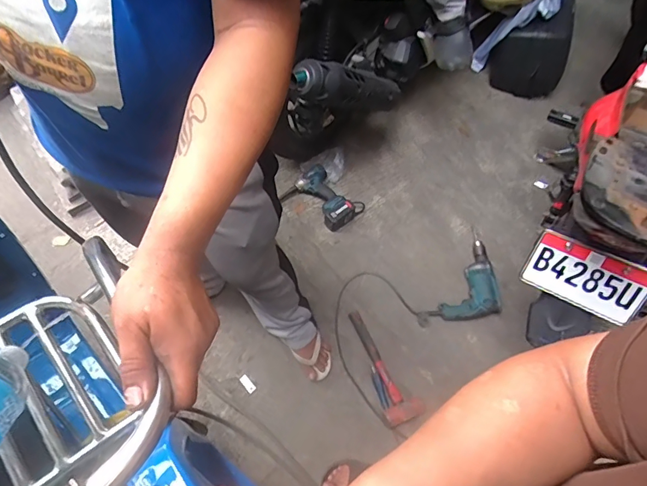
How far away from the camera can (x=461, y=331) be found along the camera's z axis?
4.767 ft

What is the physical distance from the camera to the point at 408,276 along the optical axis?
1.525 metres

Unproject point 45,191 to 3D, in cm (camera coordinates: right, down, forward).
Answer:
(-98.6, -18.1, 149.7)

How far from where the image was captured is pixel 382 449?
4.145 ft

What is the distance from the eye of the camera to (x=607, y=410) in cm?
29.0

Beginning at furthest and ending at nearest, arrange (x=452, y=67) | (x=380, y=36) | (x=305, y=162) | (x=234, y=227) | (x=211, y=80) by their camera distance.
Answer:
(x=305, y=162) → (x=380, y=36) → (x=452, y=67) → (x=234, y=227) → (x=211, y=80)

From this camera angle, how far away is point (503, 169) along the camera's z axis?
1.707 meters

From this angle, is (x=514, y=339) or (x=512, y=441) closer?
(x=512, y=441)

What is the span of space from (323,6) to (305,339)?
1002 millimetres

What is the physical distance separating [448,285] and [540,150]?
69.6cm

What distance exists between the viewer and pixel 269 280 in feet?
3.276

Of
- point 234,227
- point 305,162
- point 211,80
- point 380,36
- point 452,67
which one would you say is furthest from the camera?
point 305,162

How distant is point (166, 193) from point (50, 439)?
0.401 meters

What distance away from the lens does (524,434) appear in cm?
31.0

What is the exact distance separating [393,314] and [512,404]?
1.140m

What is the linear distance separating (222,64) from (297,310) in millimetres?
947

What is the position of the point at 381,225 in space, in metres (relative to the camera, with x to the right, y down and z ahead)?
(0.210, -0.065, 1.611)

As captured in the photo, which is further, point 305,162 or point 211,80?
point 305,162

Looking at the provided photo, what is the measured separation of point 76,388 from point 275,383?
82.3 centimetres

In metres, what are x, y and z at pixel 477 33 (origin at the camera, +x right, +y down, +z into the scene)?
(0.578, -0.789, 1.673)

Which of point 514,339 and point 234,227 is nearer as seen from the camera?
point 234,227

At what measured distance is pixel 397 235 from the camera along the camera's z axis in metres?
1.593

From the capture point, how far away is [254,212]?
813mm
